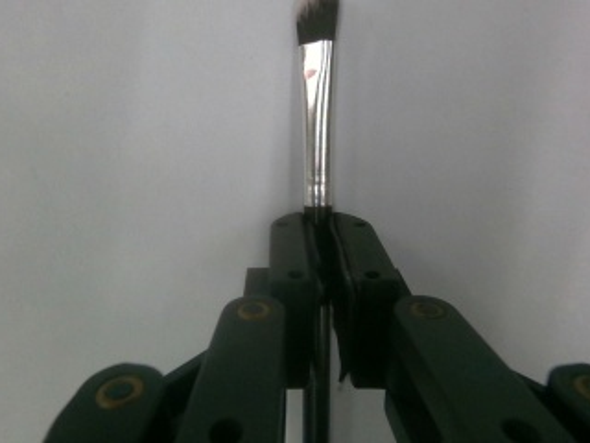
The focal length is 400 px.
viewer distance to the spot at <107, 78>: 99 millimetres
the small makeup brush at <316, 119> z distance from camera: 101 millimetres
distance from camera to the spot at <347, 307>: 74 millimetres
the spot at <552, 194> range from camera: 108 millimetres
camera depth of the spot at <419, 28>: 101 millimetres
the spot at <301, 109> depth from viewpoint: 102 millimetres
